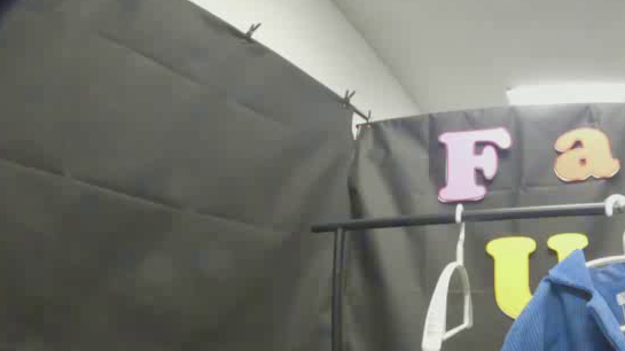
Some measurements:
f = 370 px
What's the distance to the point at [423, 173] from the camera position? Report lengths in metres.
1.43
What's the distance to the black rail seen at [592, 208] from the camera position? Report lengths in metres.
0.39
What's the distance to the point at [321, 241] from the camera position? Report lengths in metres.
1.34
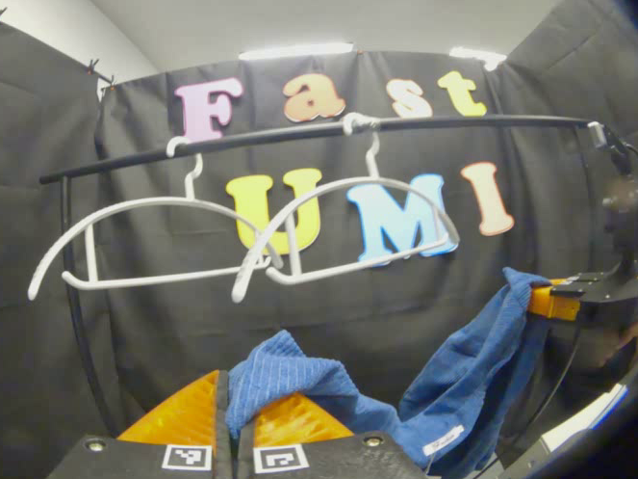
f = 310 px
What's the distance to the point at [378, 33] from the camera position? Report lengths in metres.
2.24
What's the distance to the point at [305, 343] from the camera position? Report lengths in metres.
0.96
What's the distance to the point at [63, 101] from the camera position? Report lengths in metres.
0.79
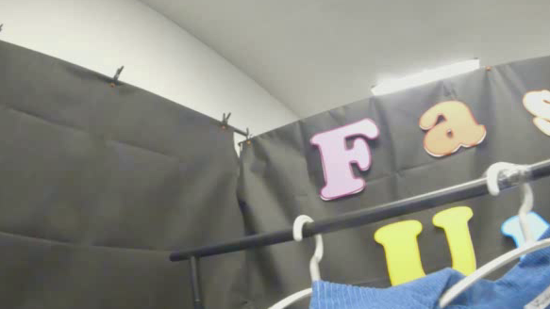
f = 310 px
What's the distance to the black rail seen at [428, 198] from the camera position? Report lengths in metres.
0.28
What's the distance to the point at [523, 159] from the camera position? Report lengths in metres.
0.74
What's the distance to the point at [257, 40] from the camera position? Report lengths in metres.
2.47
